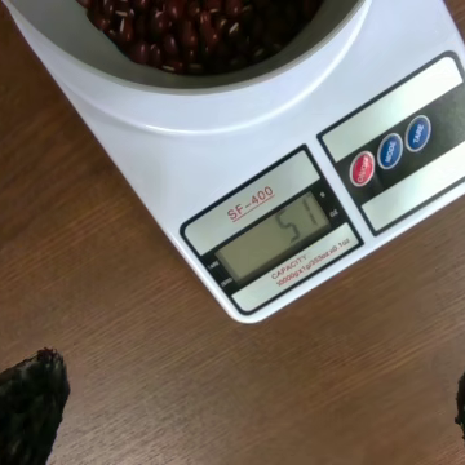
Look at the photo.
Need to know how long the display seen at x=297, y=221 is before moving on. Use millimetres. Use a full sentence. The estimated length of the display seen at x=297, y=221 is 52 mm.
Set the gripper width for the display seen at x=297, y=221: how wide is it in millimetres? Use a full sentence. To fit around the display seen at x=297, y=221, the fingers should spread 18 mm.
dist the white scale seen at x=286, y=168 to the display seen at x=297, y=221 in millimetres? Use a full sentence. The estimated distance from the display seen at x=297, y=221 to the white scale seen at x=286, y=168 is 25 mm.
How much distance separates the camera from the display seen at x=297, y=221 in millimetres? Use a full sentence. The distance from the camera to the display seen at x=297, y=221 comes out to 194 mm.
